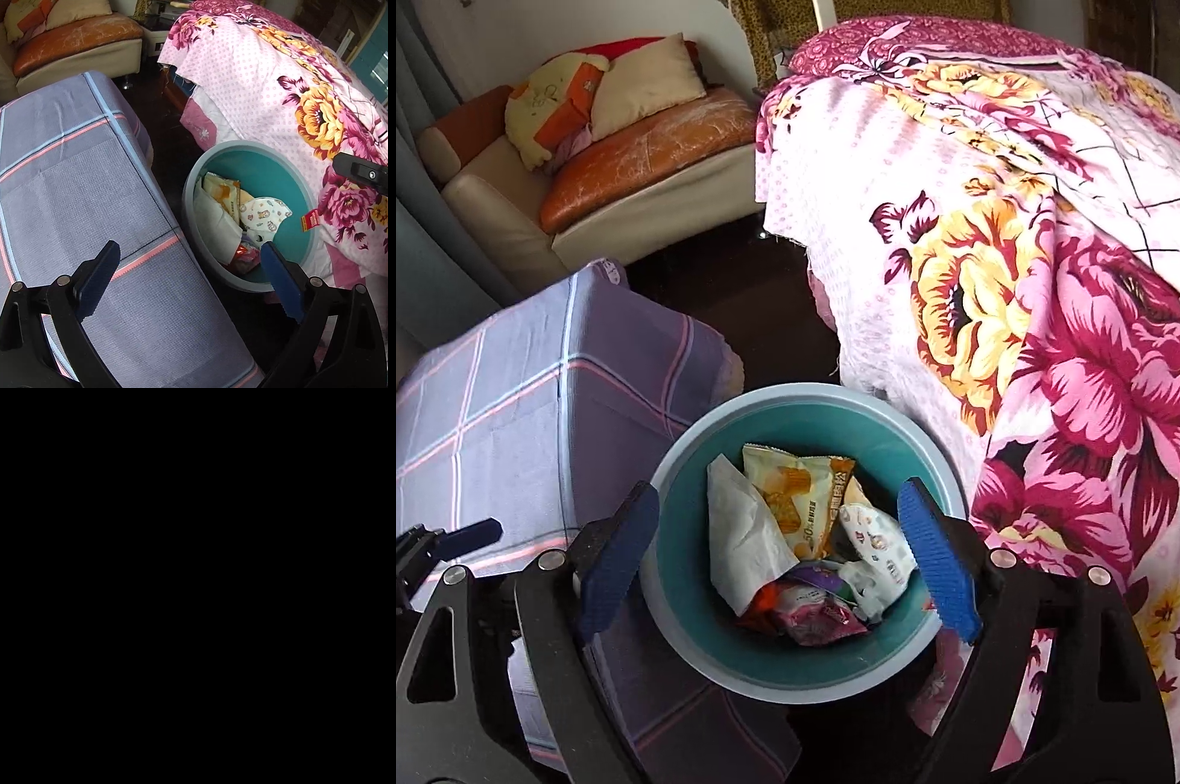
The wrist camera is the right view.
camera depth of the orange cushion at (639, 164) (centimeters)	75.2
the surface at (783, 215) depth from viewpoint (centimeters)	43.1
range to the pink wrapper at (815, 618) (centimeters)	27.3
farther object (the white cartoon-print face mask at (875, 542) | the pink floral sheet at (1086, 301))	white cartoon-print face mask
closest to lens, the surface at (692, 265) or the yellow snack bag at (797, 495)	yellow snack bag at (797, 495)
the pink floral sheet at (1086, 301) / the white cartoon-print face mask at (875, 542) distance (centimeters)	26.2
